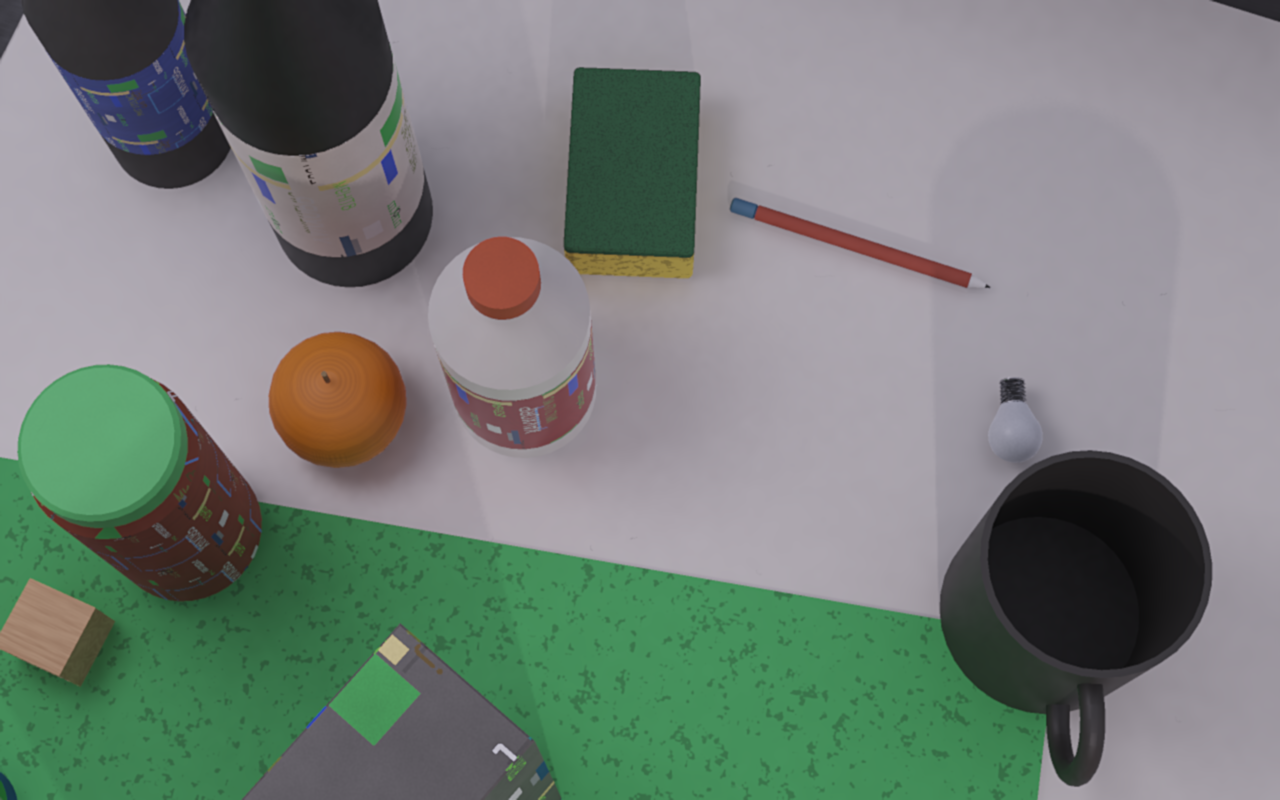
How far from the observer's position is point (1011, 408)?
85.4 cm

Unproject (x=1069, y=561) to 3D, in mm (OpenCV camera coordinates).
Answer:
(193, 73, 848)

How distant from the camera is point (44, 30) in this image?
2.529 feet

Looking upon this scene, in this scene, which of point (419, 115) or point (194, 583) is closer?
point (194, 583)

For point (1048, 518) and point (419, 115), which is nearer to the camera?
point (1048, 518)

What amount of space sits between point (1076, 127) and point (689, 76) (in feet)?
0.629

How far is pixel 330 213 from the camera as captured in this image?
2.643ft

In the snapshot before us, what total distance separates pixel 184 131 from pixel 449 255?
0.134 metres

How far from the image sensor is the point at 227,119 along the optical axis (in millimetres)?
735

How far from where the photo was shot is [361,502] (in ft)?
2.827

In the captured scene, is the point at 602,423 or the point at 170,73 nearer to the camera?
the point at 170,73

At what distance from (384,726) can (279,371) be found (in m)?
0.256

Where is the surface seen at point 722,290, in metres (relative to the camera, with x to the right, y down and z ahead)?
(0.039, -0.052, 0.891)

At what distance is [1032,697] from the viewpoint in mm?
797

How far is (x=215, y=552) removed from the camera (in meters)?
0.796

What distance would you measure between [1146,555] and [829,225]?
0.216 metres

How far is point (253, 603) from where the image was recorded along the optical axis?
847 mm
